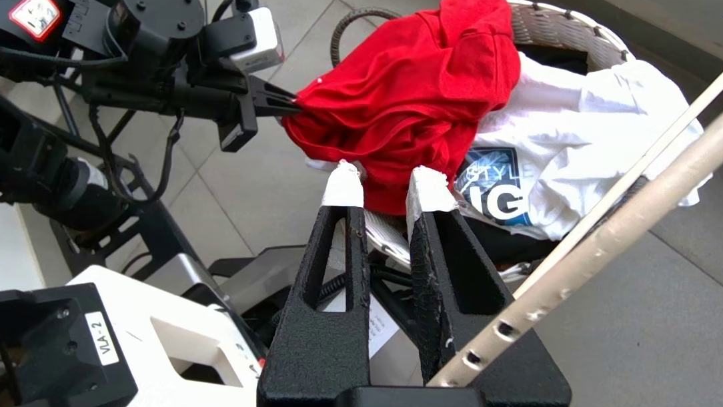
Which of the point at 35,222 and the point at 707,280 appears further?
the point at 35,222

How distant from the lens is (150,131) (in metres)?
1.351

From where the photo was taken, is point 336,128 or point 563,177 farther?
point 336,128

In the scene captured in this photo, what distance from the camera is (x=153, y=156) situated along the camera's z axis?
4.358 feet

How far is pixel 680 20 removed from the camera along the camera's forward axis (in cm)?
60.7

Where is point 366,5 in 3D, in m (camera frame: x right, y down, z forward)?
(0.012, -0.483, 1.048)

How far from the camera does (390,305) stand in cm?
62.8

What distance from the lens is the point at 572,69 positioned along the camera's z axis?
0.526 m

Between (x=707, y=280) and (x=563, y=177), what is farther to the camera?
(x=707, y=280)

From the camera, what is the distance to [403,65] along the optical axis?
475mm

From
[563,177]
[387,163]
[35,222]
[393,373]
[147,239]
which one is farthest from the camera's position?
[35,222]

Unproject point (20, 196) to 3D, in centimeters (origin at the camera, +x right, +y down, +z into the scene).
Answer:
(-46.7, -1.0, 57.9)

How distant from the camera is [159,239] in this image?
698mm

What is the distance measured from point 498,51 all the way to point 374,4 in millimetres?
674

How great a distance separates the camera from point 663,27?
2.135ft

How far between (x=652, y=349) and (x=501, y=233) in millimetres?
394

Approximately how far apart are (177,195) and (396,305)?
868 mm

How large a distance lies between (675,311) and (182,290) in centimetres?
74.2

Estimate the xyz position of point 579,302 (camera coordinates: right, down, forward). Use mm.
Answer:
(362, 164, 732)

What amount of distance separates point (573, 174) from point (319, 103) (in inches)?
10.57

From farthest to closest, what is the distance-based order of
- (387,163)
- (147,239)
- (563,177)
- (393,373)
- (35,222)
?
(35,222)
(147,239)
(393,373)
(387,163)
(563,177)

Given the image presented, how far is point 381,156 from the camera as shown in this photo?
50.0 centimetres

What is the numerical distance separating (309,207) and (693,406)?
76.6 cm
